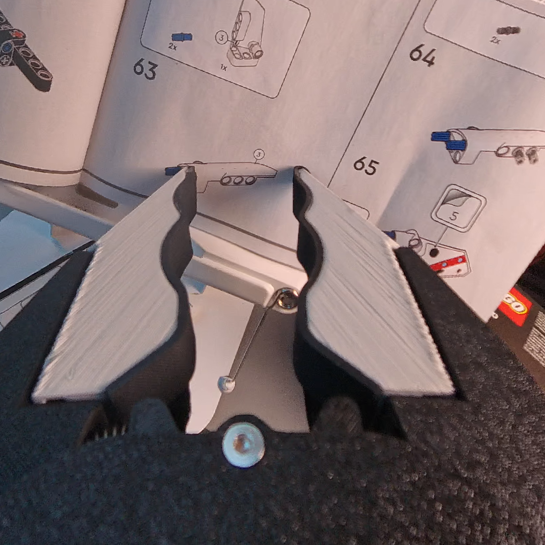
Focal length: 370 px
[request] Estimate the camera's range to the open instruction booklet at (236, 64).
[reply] 4.8 inches
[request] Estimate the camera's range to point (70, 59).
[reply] 4.7 inches
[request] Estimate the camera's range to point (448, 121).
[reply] 5.2 inches
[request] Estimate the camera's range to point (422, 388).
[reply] 2.7 inches
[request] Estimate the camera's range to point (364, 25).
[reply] 4.5 inches
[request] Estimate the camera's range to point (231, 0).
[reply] 4.3 inches
